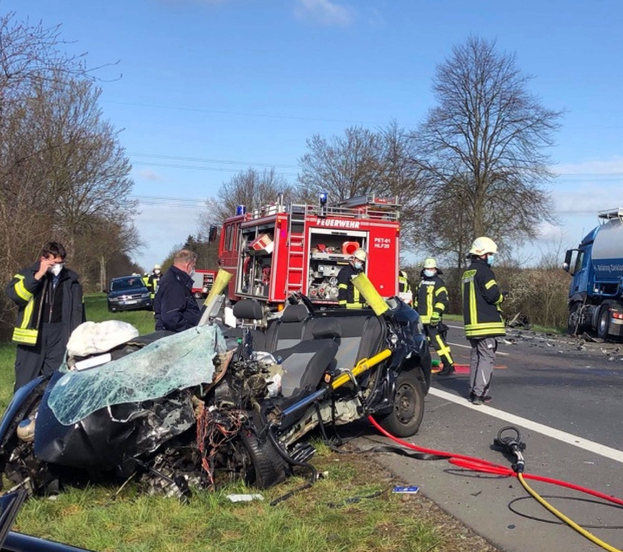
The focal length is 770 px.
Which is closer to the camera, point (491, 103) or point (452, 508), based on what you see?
point (452, 508)

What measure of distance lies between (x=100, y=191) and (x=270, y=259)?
79.1ft

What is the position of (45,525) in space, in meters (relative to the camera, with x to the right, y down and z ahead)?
(-1.62, 1.52, 4.68)

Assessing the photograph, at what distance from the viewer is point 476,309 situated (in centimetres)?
875

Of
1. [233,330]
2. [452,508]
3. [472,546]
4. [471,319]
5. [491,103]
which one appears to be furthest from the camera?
[491,103]

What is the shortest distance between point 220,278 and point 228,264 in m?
10.9

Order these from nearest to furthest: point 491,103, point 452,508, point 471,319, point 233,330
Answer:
point 452,508, point 233,330, point 471,319, point 491,103

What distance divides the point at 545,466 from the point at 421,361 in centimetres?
168

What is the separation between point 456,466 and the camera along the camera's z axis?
6.11 metres

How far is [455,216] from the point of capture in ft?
125

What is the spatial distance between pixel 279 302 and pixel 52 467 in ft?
29.9

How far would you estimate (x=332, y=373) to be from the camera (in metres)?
6.00

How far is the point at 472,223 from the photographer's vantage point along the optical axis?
3731 cm

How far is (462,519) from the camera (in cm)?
481

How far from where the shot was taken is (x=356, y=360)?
22.0 ft

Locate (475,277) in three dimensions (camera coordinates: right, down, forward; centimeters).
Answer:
(191, 2, 882)

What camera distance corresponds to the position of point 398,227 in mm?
14900

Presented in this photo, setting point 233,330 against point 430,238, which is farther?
point 430,238

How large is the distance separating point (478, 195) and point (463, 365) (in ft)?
84.3

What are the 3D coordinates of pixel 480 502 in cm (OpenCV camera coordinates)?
(115, 155, 515)

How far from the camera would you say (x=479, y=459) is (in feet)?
20.3

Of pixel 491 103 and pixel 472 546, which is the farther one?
pixel 491 103

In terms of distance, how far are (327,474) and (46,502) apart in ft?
6.57
